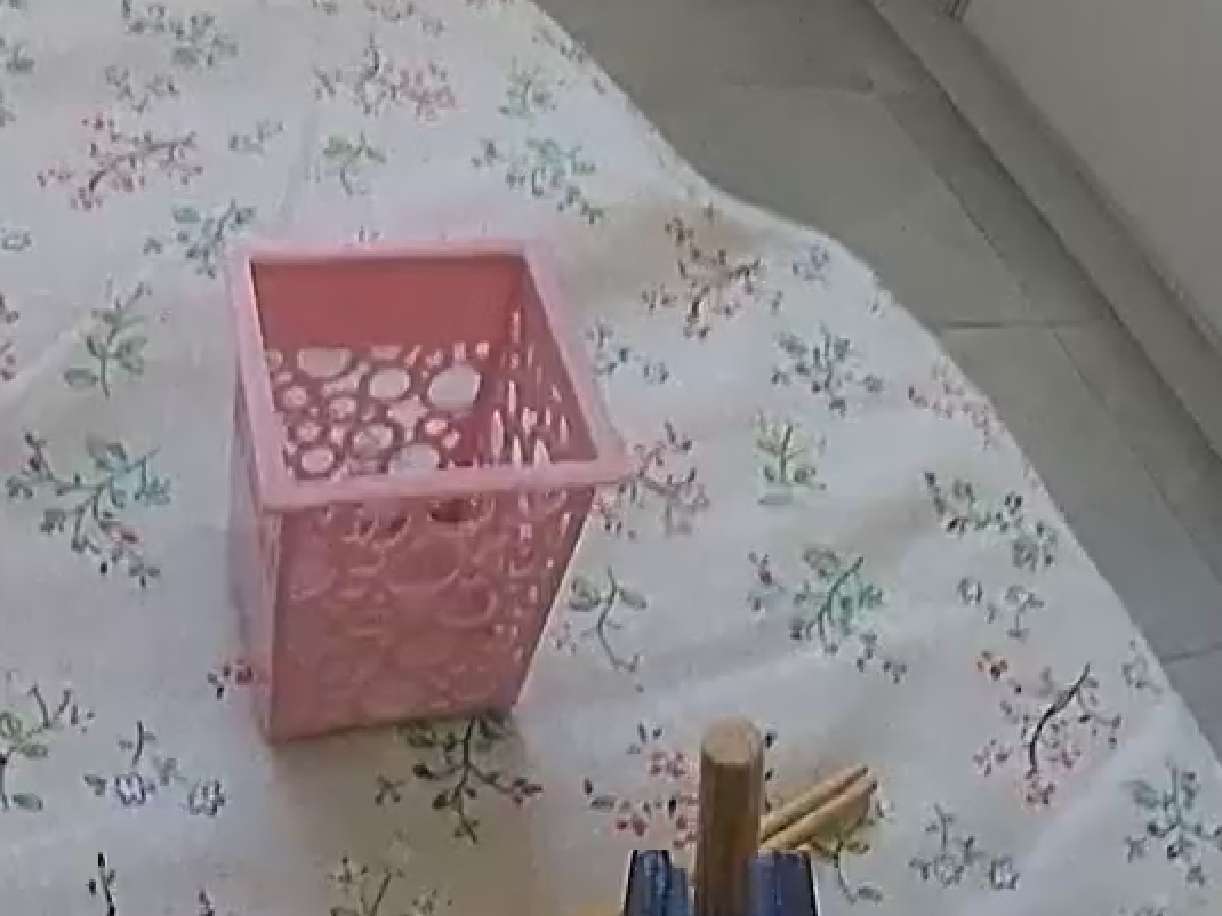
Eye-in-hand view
Tell me the width of the pink perforated plastic holder basket at (x=416, y=414) in the real world. A rough figure will do.
8 centimetres, roughly.
Say the depth of the pink perforated plastic holder basket at (x=416, y=414). A rough figure will do.
I'd estimate 35 centimetres.
